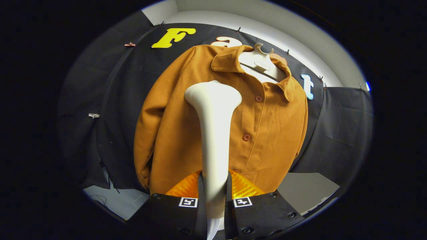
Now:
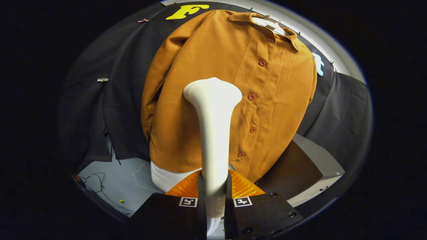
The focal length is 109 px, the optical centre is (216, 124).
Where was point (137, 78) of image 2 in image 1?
[127, 121]
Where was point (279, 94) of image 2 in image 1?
[262, 163]
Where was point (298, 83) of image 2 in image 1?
[284, 144]
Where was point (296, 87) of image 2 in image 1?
[281, 150]
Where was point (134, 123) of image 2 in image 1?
[129, 163]
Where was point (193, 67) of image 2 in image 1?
[175, 151]
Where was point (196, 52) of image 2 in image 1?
[174, 133]
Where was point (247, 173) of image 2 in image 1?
hidden
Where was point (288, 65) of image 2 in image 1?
[275, 129]
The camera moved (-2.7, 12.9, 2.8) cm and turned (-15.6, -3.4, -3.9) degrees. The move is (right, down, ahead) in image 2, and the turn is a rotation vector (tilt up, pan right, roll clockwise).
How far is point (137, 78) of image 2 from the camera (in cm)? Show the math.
Match in image 1: (127, 121)
Lens distortion: too large to triangulate
Depth by eye ≈ 48.5 cm
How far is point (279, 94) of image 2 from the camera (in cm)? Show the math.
Match in image 1: (262, 163)
Lens distortion: too large to triangulate
Depth by eye ≈ 21.2 cm
